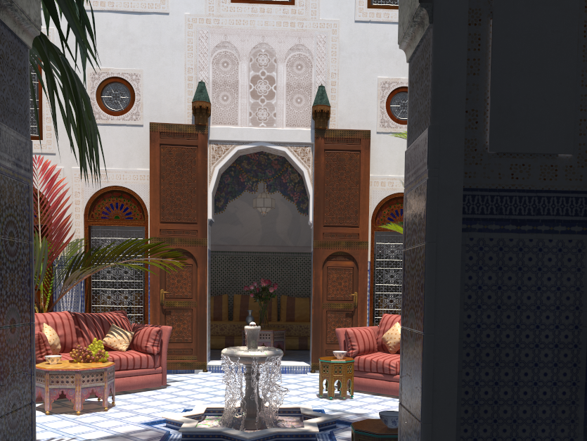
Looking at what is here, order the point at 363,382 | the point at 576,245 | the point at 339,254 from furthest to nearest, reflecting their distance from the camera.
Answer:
the point at 339,254 → the point at 363,382 → the point at 576,245

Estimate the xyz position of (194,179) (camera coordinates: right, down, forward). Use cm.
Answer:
(-100, -40, 643)

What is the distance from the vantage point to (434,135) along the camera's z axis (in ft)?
5.16

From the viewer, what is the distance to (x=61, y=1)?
7.51ft

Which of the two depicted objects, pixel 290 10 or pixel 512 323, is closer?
pixel 512 323

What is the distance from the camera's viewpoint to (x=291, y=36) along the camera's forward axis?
21.9 ft

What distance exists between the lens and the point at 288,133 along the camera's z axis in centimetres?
656

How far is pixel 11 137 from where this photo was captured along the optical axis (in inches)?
67.0

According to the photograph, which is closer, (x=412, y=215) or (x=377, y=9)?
(x=412, y=215)

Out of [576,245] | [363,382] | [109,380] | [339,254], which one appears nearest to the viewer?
[576,245]

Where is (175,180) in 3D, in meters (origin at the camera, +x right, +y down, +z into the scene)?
(-1.19, -0.39, 6.40)

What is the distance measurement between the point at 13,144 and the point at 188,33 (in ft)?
17.1

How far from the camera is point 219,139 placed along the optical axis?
653 cm

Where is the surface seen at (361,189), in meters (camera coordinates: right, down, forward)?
(0.70, -0.31, 6.47)

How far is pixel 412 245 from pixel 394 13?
5.52m

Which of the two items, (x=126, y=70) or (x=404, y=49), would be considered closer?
(x=404, y=49)

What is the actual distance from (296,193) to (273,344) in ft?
5.83

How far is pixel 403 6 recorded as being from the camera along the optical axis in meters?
1.83

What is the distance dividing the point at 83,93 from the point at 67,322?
337 centimetres

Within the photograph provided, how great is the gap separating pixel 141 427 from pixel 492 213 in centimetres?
281

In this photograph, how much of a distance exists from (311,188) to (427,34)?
485 cm

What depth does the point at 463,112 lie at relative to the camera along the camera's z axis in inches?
62.4

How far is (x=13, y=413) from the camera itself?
161 cm
